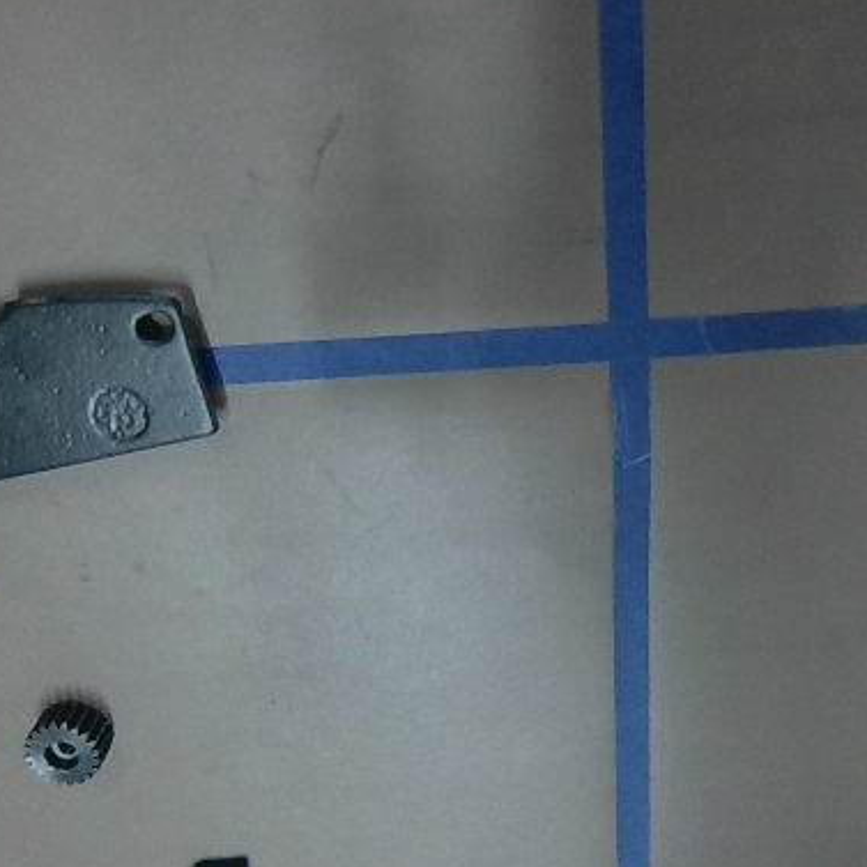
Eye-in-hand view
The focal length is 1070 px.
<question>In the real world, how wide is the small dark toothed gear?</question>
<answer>2.1 centimetres.</answer>
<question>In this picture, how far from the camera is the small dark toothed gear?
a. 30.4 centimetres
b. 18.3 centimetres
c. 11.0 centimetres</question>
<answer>a. 30.4 centimetres</answer>
